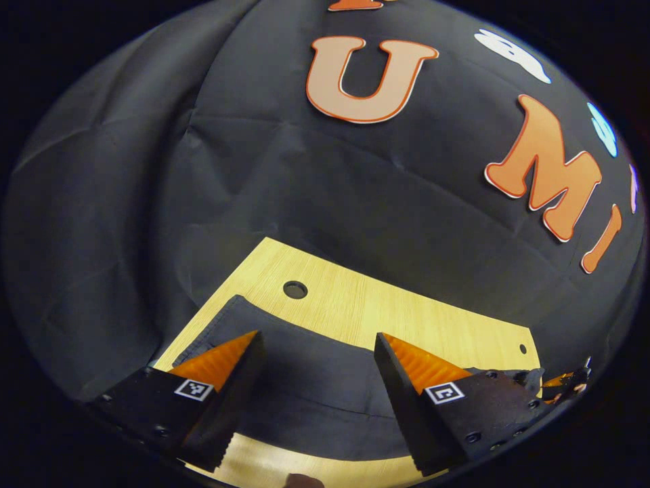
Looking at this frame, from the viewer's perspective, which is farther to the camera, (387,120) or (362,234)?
(362,234)

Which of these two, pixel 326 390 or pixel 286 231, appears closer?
pixel 326 390

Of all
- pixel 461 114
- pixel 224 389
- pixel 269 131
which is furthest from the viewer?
pixel 269 131

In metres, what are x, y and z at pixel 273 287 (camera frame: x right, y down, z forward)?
(-0.110, 0.105, 0.443)

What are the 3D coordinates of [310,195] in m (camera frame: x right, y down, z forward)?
(-0.031, -0.120, 0.461)

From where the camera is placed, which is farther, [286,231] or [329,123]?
[286,231]

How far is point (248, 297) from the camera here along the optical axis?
0.397 meters

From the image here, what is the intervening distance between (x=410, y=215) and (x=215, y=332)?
0.436 meters

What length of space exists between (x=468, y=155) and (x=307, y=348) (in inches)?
19.26

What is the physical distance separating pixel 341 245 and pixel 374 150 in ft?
0.839

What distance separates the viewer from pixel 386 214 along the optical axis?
42.6 centimetres

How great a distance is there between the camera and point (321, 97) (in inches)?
12.48

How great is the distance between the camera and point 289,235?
54.4 centimetres

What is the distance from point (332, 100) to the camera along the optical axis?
317 millimetres

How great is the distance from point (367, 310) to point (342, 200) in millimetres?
286

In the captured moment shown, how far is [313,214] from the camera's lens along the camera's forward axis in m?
0.488

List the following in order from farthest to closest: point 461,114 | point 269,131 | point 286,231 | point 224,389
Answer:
point 286,231, point 269,131, point 461,114, point 224,389

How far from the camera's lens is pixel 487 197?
0.318 m

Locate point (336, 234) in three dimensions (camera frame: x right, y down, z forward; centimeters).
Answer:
(2.7, -2.6, 49.8)

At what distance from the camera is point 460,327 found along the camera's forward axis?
0.513 meters

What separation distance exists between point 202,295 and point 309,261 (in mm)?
476

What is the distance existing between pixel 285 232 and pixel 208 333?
1.090 feet

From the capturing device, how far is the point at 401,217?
0.417 metres
